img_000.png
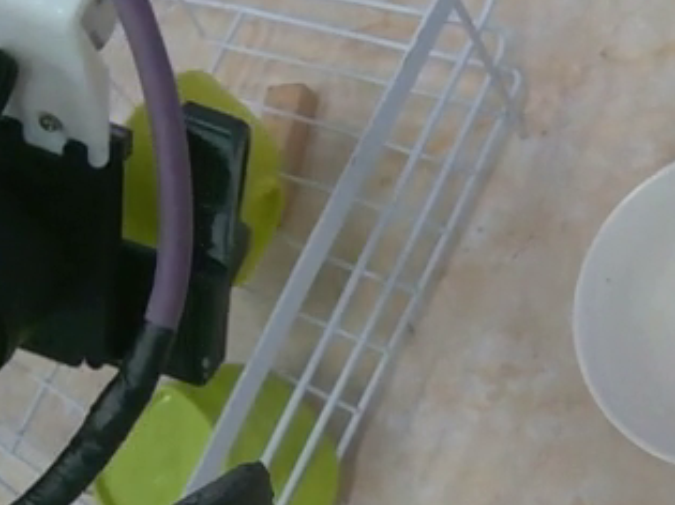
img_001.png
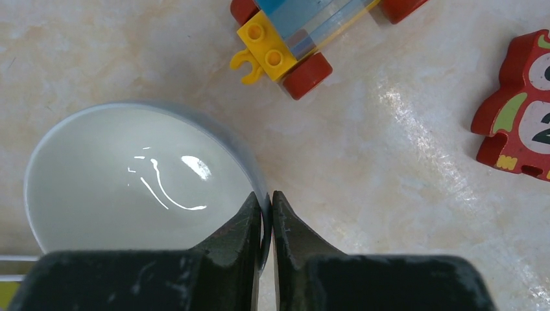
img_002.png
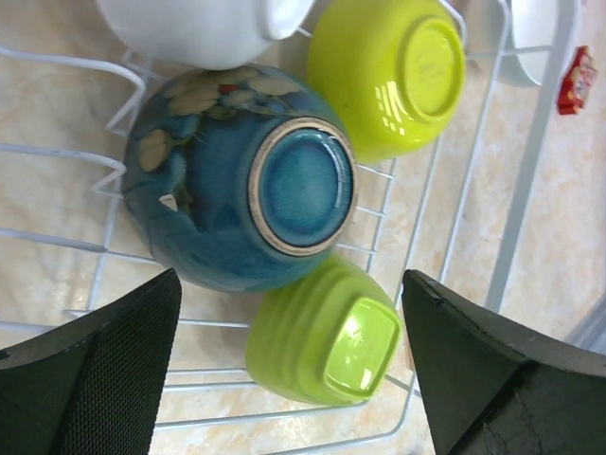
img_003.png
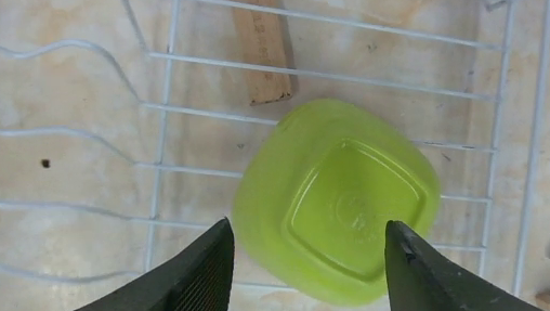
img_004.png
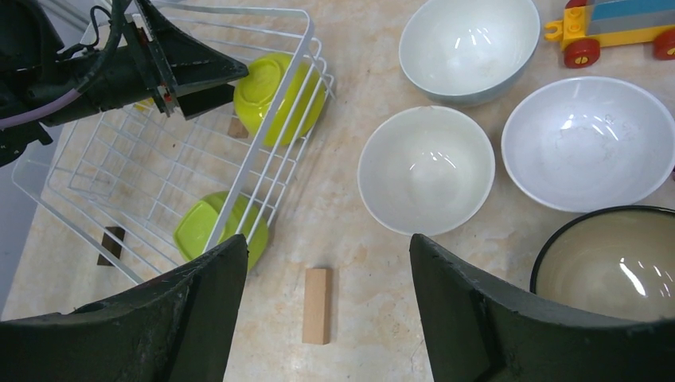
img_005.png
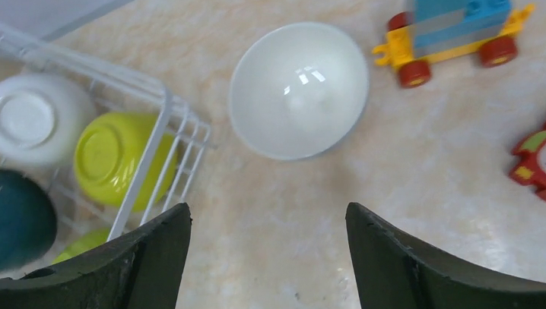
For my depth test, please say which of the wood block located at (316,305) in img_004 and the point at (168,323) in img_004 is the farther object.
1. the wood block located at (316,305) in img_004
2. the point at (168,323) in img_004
1.
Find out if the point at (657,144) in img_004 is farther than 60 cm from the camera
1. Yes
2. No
2.
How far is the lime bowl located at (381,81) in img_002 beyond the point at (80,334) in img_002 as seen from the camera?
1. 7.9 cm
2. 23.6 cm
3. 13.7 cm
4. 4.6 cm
3.
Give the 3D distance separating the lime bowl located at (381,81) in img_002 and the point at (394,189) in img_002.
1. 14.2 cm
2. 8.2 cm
1.
